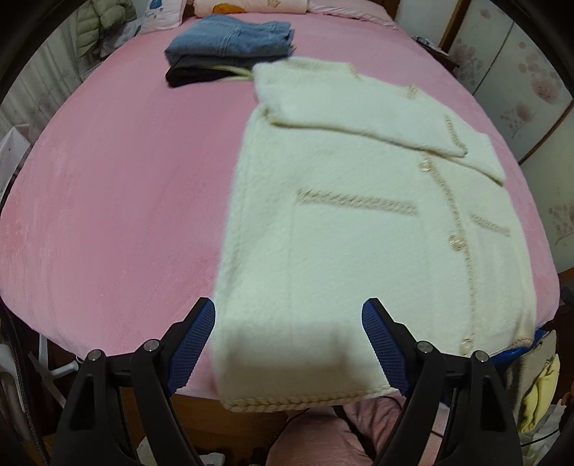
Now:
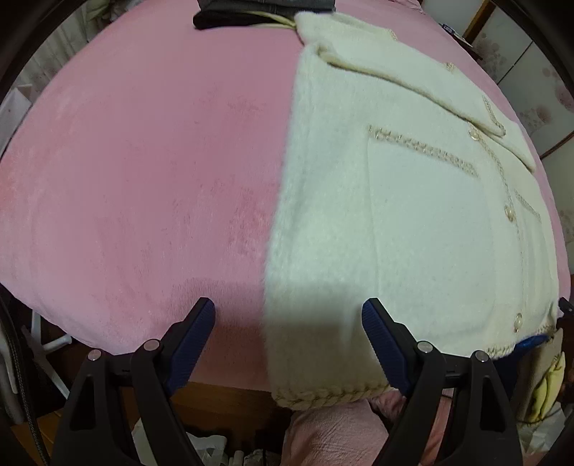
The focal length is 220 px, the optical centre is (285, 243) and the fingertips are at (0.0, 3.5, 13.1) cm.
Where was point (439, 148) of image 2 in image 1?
[371, 196]
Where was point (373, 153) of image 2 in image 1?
[299, 217]
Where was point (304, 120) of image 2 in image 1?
[239, 198]
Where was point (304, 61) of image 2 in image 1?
[249, 129]
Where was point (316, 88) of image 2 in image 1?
[253, 162]
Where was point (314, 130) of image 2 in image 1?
[247, 205]
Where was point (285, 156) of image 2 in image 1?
[223, 231]
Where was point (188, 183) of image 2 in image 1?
[160, 253]
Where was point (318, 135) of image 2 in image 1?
[251, 209]
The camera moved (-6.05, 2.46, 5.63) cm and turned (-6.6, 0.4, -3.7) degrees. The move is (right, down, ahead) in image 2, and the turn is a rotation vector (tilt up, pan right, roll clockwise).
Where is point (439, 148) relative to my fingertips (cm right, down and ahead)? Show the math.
Same point in image 1: (371, 196)
Lens distortion: too large to triangulate
Depth by eye ~ 17.8 cm
Right of the camera ~ 16.6 cm
Down from the camera ~ -10.2 cm
From the fingertips = (right, down, depth) - fingertips = (16.6, -10.2, 17.8) - (0.0, 3.5, 13.1) = (16.6, -13.7, 4.7) cm
Would closing now pinch that exact spot? no
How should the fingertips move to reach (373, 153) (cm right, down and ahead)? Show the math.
Same point in image 1: (299, 217)
Lens distortion: too large to triangulate
Depth by eye ~ 16.3 cm
Right of the camera ~ 7.4 cm
Down from the camera ~ -7.5 cm
From the fingertips = (right, down, depth) - fingertips = (7.4, -7.5, 16.3) - (0.0, 3.5, 13.1) = (7.4, -11.0, 3.2) cm
Would closing now pinch that exact spot? no
